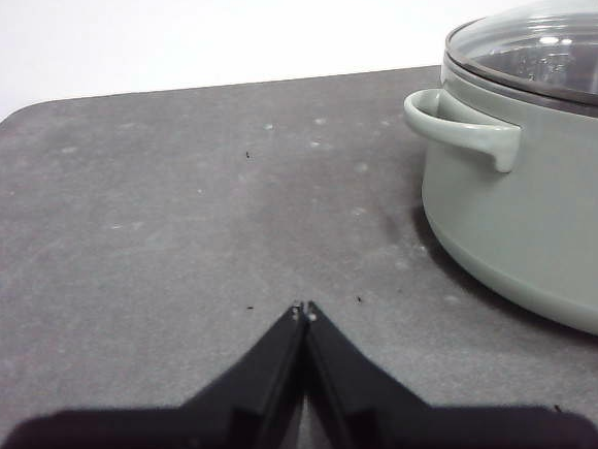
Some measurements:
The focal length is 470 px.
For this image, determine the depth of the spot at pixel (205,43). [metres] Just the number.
0.727
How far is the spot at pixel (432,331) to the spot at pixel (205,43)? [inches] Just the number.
23.8
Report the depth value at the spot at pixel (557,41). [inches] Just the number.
13.4
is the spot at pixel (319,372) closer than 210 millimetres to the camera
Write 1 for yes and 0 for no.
1
